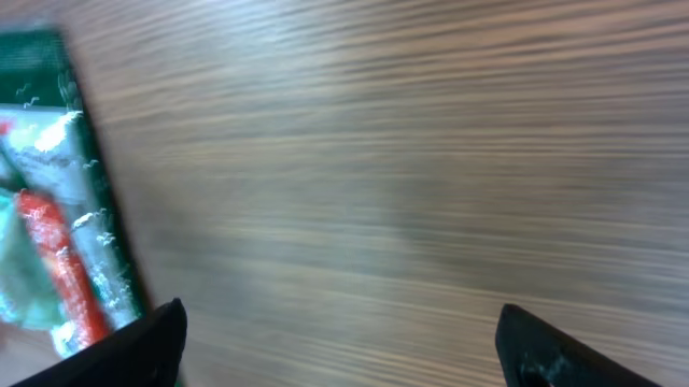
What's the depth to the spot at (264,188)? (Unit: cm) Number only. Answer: 15.8
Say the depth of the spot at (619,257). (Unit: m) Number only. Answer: 0.111
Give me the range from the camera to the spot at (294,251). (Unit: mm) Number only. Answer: 167
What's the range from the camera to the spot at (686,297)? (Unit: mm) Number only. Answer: 109
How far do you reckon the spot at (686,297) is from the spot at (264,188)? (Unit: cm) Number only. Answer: 15.5
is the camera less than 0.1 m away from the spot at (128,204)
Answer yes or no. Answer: no
